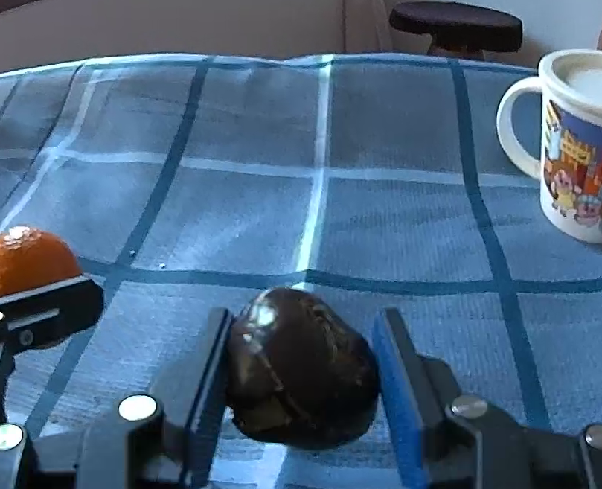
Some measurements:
The real-world distance between pixel column 357, row 312 and pixel column 549, row 260 is approximately 5 inches.
The real-world distance between pixel column 434, row 129 and pixel column 109, row 53 is approximately 52 inches.
The real-world distance between pixel column 148, row 207 and pixel column 153, row 315 is approximately 4 inches.
Of pixel column 153, row 315 and pixel column 109, row 53, the one farther from the camera is pixel column 109, row 53.
In this photo, of pixel column 434, row 129 and pixel column 277, row 481, the more distant one is pixel column 434, row 129.
